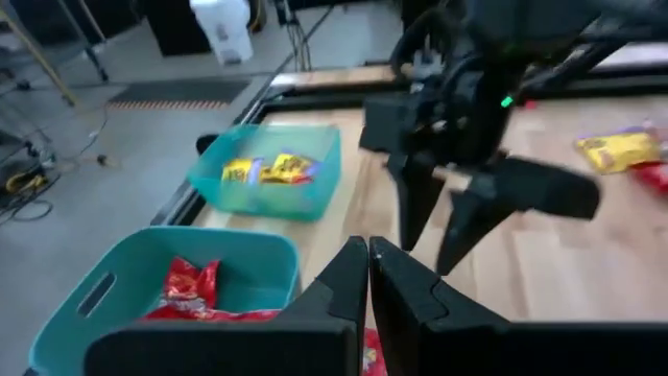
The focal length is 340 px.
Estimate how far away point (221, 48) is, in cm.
343.0
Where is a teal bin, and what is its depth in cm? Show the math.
Position in the image: (290, 202)
Edge pixels: (188, 173), (339, 173)
Size in the image = 339 - 188 = 151 px
Physical size ~ 19.8 cm
Depth = focal length * physical size / size in the image = 340 * 19.8 / 151 = 44.6 cm
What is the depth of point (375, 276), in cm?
8.9
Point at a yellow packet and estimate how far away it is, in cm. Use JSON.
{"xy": [613, 151], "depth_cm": 41.2}
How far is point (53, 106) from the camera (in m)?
3.391
